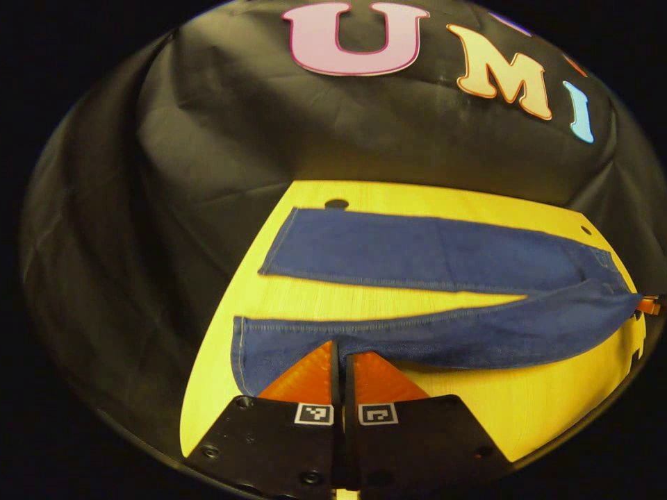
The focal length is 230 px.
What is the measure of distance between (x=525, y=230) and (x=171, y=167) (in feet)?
2.953

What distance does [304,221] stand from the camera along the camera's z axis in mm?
425

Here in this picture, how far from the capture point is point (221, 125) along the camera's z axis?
42.3 cm

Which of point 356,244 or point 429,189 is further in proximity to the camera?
point 429,189

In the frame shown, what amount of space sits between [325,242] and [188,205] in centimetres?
43.4

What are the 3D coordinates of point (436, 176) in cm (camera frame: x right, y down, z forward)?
(27.0, -22.5, 51.5)

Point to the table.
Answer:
(530, 409)

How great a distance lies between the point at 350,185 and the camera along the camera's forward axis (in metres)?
0.569

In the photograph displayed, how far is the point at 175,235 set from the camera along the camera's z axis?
51.3 centimetres

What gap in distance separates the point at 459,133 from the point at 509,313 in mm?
468

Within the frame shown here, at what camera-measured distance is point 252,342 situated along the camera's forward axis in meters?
0.222

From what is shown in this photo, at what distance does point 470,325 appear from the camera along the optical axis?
0.725ft

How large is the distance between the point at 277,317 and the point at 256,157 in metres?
0.465

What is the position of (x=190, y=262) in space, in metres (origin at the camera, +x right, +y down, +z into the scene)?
(-0.426, 0.038, 0.564)

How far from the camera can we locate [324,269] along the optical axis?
12.69 inches

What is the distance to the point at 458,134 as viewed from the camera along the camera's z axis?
0.411 metres

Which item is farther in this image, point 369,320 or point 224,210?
point 224,210

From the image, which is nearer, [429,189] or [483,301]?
[483,301]
